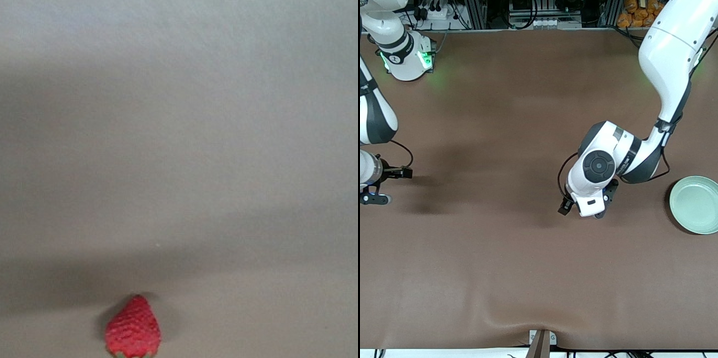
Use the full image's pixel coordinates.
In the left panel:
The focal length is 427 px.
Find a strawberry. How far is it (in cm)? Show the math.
Pixel: (132, 331)
Opposite edges: (114, 314), (157, 351)
Size in pixels = sqrt((157 - 114)^2 + (351 - 314)^2) = 57 px
Actual size: about 3.2 cm
Depth = focal length * actual size / size in pixels = 427 * 3.2 / 57 = 24.0 cm
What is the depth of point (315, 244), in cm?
24.6
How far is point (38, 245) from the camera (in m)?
0.233
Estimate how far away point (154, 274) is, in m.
0.246
